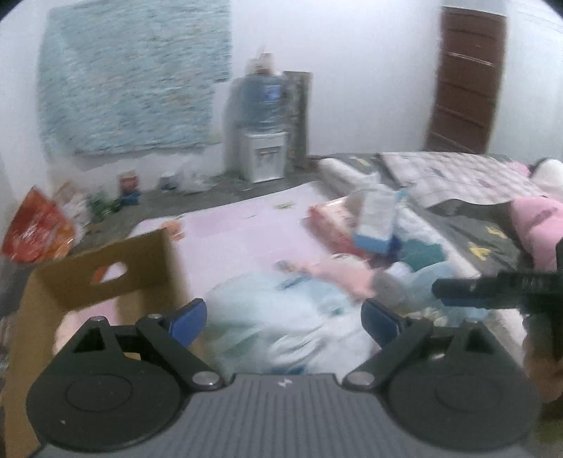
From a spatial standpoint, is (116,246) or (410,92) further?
(410,92)

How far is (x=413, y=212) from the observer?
1.784 ft

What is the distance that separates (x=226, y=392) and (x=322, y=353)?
252mm

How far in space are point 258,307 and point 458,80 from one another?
2961mm

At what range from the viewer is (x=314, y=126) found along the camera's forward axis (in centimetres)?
195.9

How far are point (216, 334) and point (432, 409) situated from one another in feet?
0.944

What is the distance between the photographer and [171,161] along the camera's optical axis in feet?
5.454

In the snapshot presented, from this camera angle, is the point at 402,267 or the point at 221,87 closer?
the point at 402,267

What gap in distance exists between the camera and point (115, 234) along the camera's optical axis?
1351 mm

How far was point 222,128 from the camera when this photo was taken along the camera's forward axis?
66.86 inches

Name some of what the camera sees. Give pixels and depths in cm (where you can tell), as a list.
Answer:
- red bag (35, 232)
- pink cushion (538, 225)
- water dispenser (262, 141)
- brown door (465, 81): 182.0 cm
- open cardboard box (106, 274): 37.7 cm
- pink mat (246, 239): 57.4 cm

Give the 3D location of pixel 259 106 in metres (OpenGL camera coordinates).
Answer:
(-0.168, 0.892, -1.535)

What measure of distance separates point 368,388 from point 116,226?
1.730 m

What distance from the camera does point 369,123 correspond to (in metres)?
2.155

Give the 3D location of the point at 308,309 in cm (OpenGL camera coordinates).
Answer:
(2.6, -7.7, -31.4)

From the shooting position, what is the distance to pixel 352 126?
2.102 m

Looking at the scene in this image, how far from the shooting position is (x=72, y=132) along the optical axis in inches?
45.94
